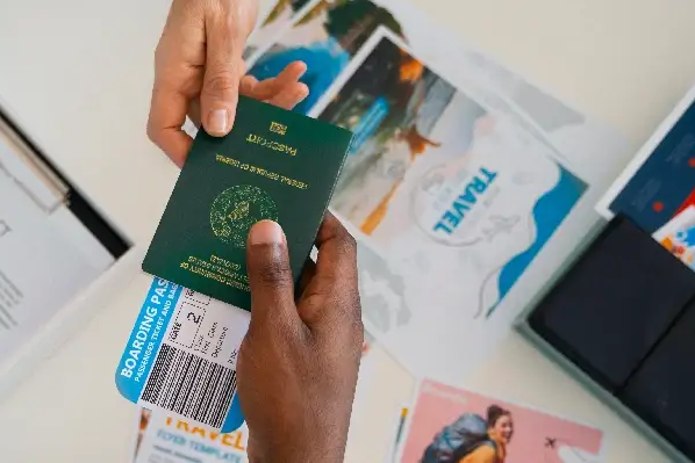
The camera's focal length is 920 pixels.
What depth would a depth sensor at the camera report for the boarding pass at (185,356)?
20.2 inches
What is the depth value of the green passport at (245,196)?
20.9 inches
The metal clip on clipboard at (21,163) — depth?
27.4 inches
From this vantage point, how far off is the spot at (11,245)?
26.9 inches
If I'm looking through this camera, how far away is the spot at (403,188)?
27.7 inches
